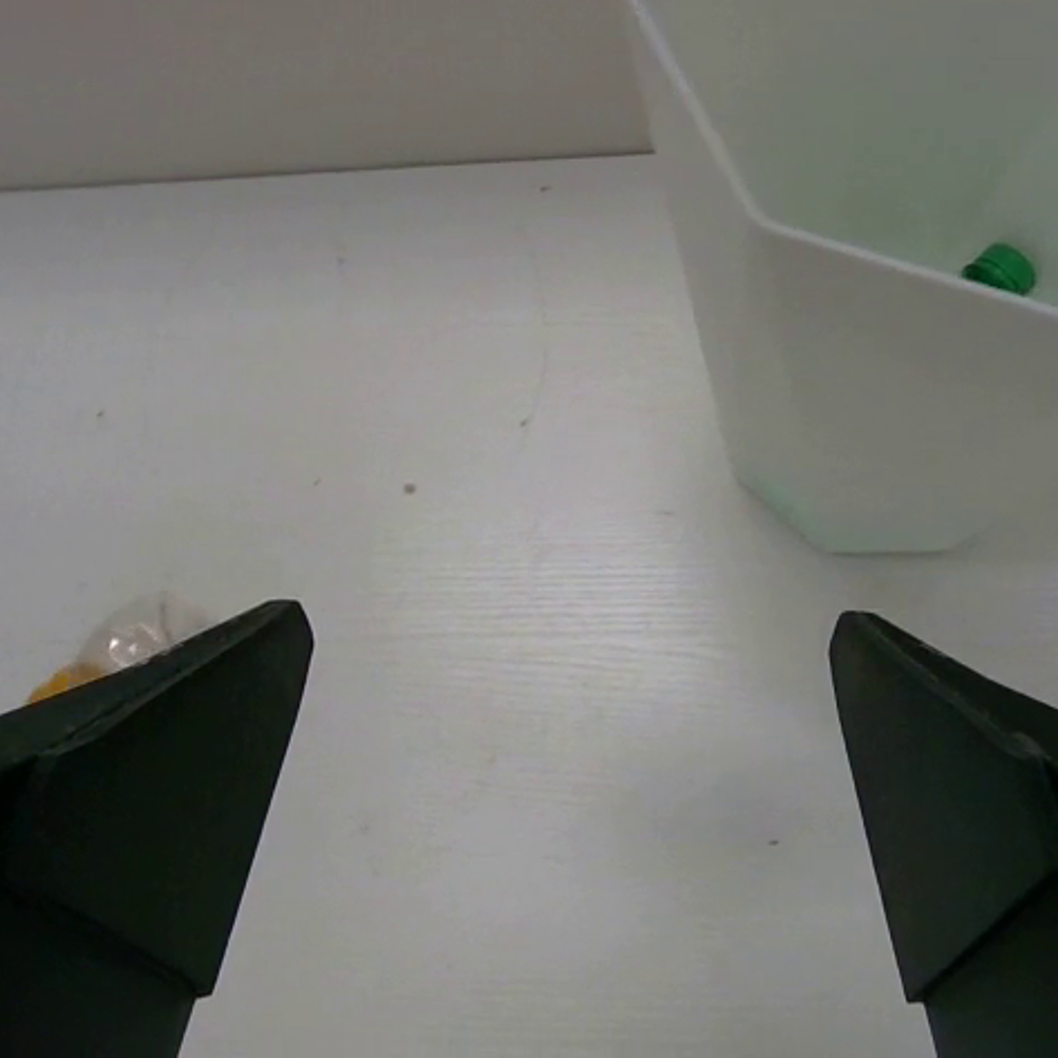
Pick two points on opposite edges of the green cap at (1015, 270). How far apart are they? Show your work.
Physical size ≈ 3.0 cm
Edge pixels: (976, 257), (1037, 278)
Size in the image = √((1037 - 976)² + (278 - 257)²) = 65 px
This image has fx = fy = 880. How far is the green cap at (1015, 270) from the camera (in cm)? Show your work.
Depth = focal length × physical size / size in the image = 880 × 3.0 / 65 = 40.6 cm
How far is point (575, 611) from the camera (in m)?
0.464
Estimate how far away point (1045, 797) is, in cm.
7.9
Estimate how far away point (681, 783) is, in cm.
43.2
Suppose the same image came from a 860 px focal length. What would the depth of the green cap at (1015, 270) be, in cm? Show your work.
Depth = focal length × physical size / size in the image = 860 × 3.0 / 65 = 39.7 cm
